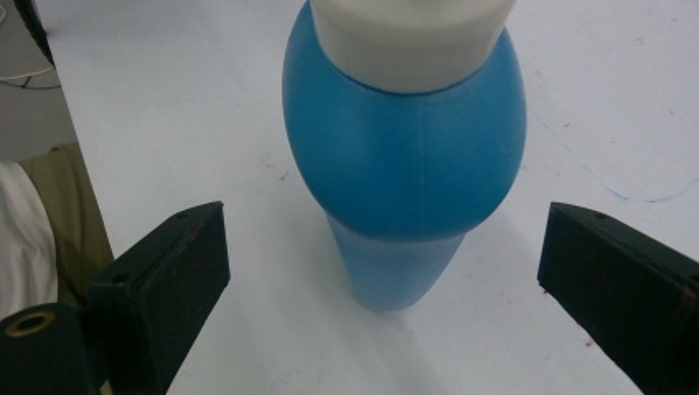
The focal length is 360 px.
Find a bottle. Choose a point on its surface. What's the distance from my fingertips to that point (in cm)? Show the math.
Where the fingertips would meet: pixel (377, 218), depth ~ 11.2 cm
Bottle: pixel (404, 155), depth ~ 6.3 cm
Ahead = object depth - fingertip depth = 6.3 - 11.2 = -4.9 cm
Right of the fingertips ~ 0.1 cm
Down from the fingertips ~ -1.4 cm
Total distance = sqrt(ahead**2 + right**2 + down**2) = sqrt((-4.9)**2 + 0.1**2 + (-1.4)**2) = 5.1 cm
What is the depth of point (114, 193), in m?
0.252
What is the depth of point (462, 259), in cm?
22.1
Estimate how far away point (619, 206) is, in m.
0.228
